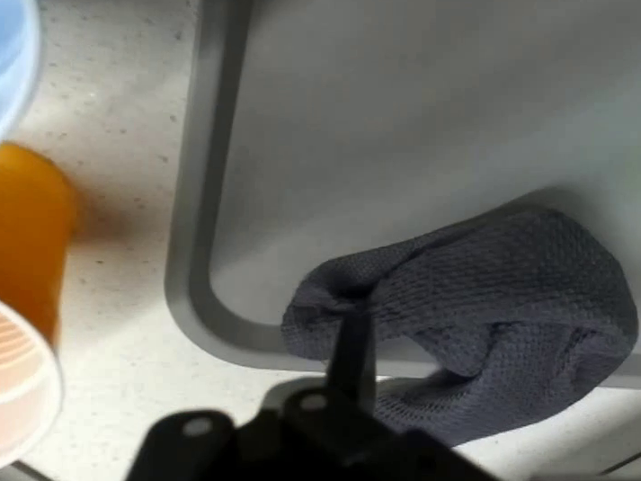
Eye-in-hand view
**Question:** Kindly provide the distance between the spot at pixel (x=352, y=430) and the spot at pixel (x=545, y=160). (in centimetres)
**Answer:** 27

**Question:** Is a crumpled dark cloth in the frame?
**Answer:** Yep.

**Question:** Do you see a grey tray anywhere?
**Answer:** Yep.

